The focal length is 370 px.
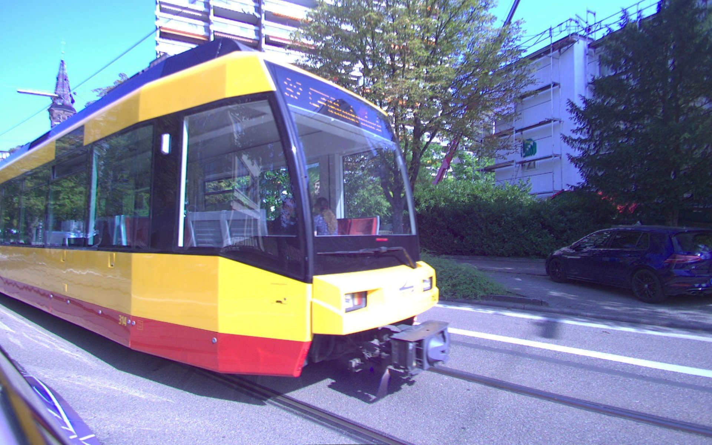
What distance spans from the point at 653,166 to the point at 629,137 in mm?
2164

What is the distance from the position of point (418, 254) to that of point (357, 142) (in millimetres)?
1684

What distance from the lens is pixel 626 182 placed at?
1141 centimetres

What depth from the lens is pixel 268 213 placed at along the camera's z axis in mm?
2888

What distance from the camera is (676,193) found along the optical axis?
34.9ft

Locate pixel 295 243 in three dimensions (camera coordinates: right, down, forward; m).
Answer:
(-0.42, 0.16, 2.83)

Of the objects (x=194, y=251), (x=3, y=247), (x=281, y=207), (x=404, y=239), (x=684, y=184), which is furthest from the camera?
(x=684, y=184)

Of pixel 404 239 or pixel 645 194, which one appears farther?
pixel 645 194

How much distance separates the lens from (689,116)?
34.9ft

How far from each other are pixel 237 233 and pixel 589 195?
1295 cm

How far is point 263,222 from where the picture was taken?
2893mm

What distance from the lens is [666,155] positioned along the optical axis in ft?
34.0

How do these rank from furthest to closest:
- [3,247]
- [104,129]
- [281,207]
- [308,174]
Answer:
[3,247] > [104,129] > [281,207] > [308,174]

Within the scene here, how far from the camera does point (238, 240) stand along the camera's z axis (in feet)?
9.02

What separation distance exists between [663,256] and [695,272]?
512mm

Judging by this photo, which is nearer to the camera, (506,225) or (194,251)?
(194,251)

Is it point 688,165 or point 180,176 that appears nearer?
point 180,176

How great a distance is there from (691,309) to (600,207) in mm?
6401

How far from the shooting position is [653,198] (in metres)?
11.2

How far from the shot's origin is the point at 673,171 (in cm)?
1113

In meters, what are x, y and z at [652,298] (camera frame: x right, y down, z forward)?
(5.78, 1.44, 7.07)

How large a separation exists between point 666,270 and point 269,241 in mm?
7551

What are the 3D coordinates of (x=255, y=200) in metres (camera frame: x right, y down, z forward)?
(-0.75, -0.16, 2.93)
